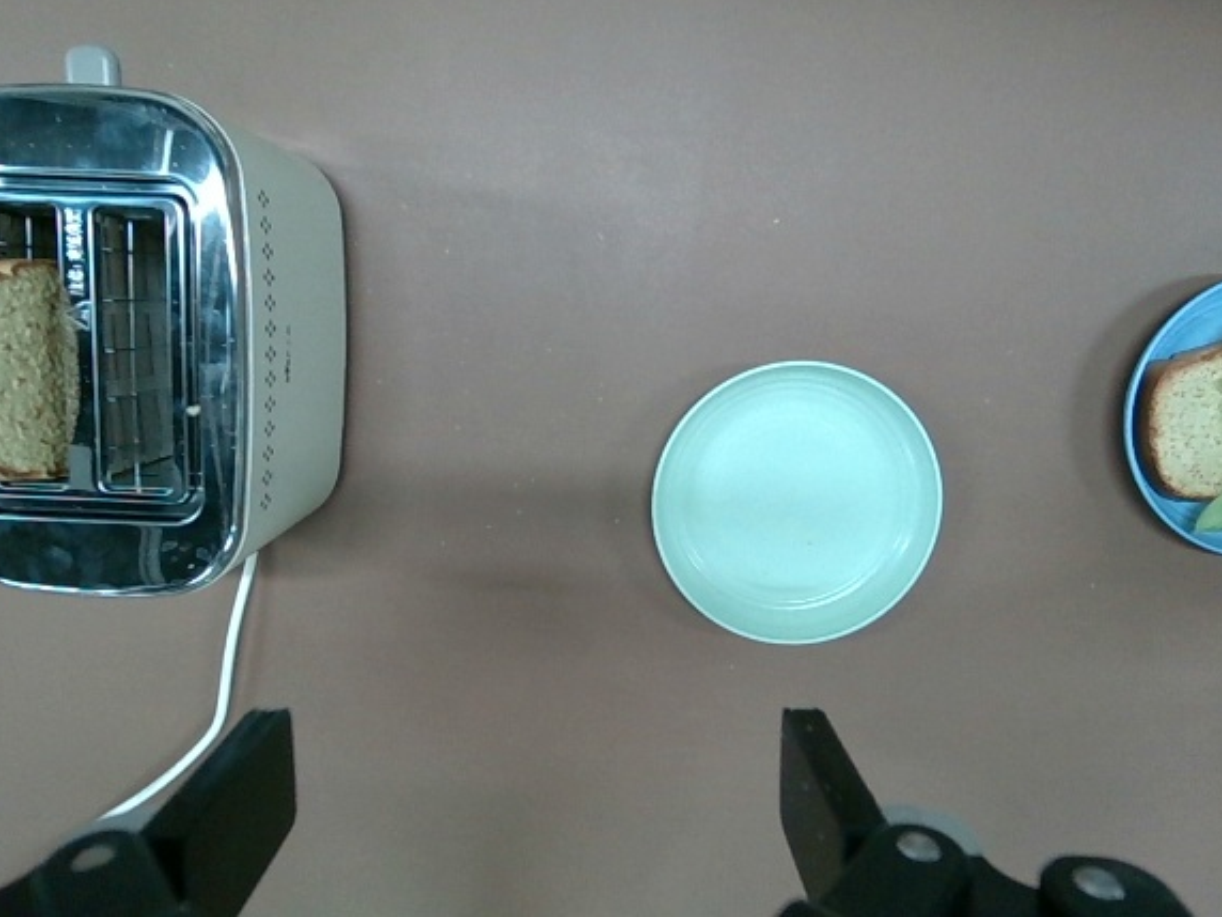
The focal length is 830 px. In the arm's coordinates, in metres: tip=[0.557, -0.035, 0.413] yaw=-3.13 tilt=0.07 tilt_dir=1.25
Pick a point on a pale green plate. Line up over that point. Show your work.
Pale green plate: at (797, 499)
Going straight down, the gripper lands at: (591, 411)
Error right in the image ≈ 0.144 m
Error up in the image ≈ -0.065 m
Image right, in the arm's axes = (cos(yaw), sin(yaw)) = (cos(-3.13), sin(-3.13)) = (-1.000, -0.012)
Image up, in the arm's axes = (-sin(yaw), cos(yaw)) = (0.012, -1.000)
Move = error right × image right + error up × image up = 0.144 × (-1.000, -0.012) + (-0.065) × (0.012, -1.000) = (-0.145, 0.063) m
Goal = tip + move = (0.557, -0.035) + (-0.145, 0.063) = (0.412, 0.028) m
Distance to move = √((-0.145)² + 0.063²) = 0.158 m
Lined up before moving (within 0.02 m)? 0.158 ≥ 0.02, so no
